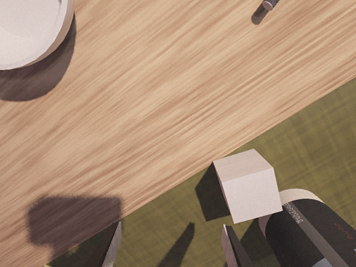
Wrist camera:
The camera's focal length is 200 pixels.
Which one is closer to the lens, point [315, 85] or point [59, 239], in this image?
point [315, 85]
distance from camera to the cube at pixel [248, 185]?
~13.8 cm
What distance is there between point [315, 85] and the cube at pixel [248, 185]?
~9.4 cm
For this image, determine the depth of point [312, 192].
~18.0 cm
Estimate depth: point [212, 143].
~16.7 cm
